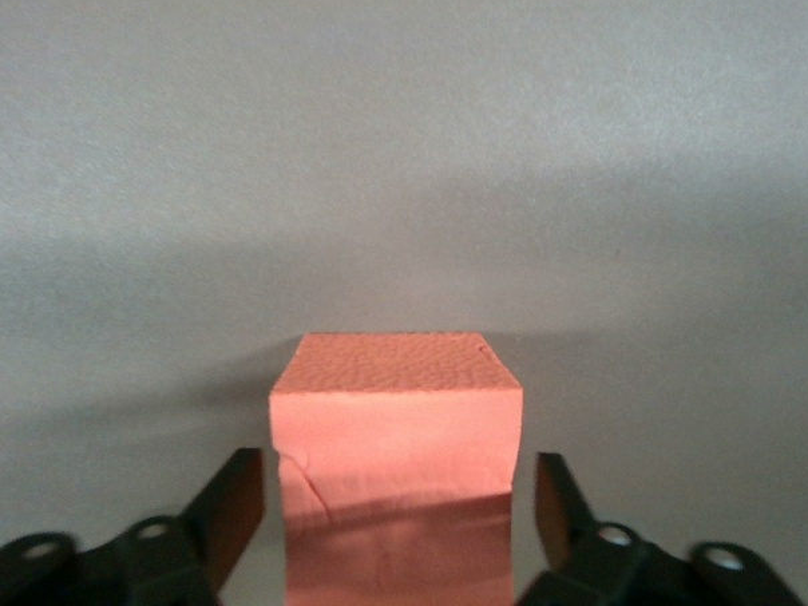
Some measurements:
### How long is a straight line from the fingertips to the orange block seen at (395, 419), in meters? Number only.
0.055

